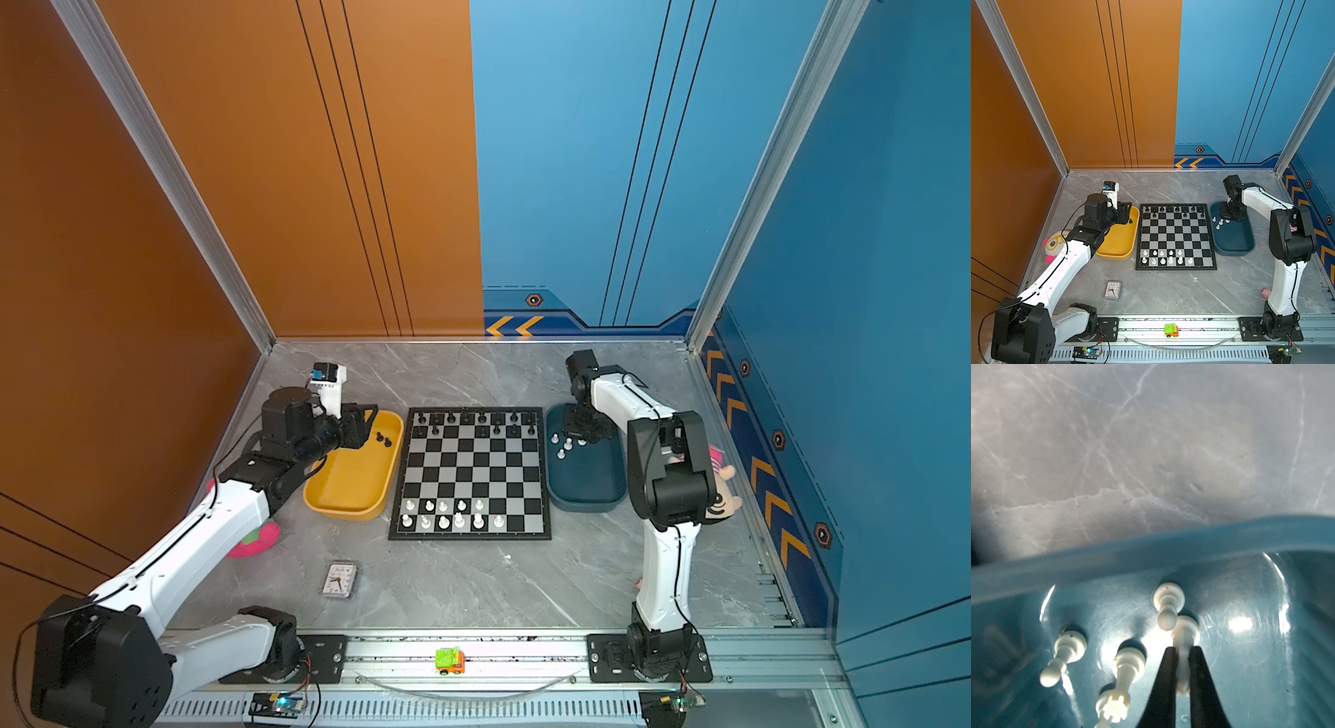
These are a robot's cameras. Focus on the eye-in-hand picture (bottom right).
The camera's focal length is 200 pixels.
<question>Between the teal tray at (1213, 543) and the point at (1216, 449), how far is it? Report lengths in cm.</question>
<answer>7.2</answer>
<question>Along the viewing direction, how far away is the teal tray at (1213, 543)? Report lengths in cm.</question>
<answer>3.5</answer>
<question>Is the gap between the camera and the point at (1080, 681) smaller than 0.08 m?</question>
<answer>No</answer>
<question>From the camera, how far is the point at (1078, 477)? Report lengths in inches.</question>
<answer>4.0</answer>
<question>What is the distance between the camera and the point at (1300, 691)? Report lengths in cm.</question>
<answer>10.9</answer>
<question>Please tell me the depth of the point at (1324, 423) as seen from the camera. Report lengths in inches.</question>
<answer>3.2</answer>
